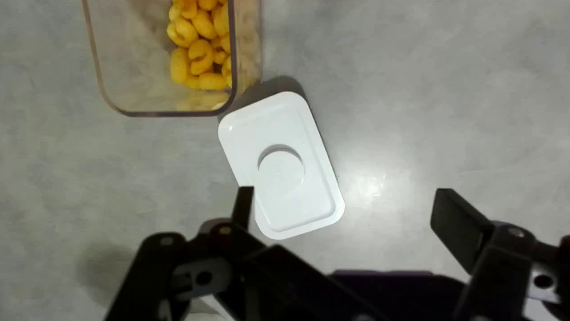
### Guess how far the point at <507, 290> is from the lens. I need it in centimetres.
~8.0 centimetres.

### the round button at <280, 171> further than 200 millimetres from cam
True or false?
True.

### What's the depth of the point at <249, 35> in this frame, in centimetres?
~29.1 centimetres.

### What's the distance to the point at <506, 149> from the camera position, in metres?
~0.373 metres.

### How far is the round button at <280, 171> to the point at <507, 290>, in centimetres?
~31.1 centimetres.

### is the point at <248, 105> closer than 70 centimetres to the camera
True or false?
True.

